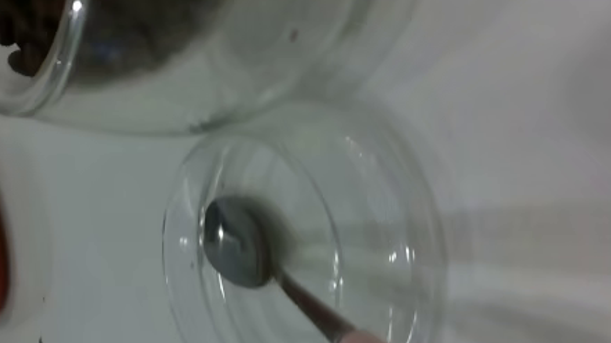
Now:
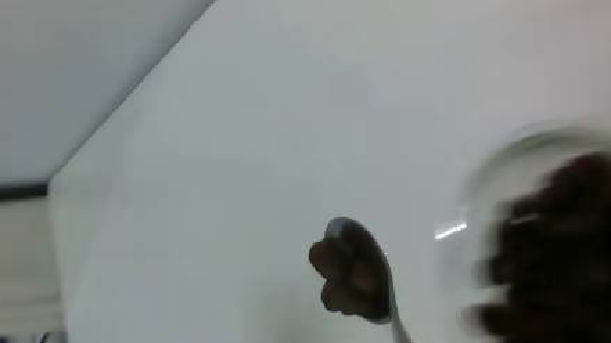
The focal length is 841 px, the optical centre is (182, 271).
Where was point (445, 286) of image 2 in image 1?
hidden
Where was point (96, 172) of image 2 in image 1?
out of view
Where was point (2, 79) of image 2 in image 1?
out of view
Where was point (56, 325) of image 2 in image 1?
out of view
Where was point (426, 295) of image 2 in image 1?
hidden
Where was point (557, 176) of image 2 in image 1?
out of view
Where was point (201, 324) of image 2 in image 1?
out of view
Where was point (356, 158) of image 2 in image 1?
out of view
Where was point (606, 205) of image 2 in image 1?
out of view
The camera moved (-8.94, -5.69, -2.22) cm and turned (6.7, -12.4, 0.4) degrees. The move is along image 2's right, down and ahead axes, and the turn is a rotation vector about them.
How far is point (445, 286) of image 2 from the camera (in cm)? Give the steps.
Match in image 1: hidden, so can't triangulate
Depth by eye ≈ 35.8 cm
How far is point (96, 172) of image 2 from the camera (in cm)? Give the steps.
Match in image 1: out of view, so can't triangulate
Depth by eye ≈ 86.1 cm
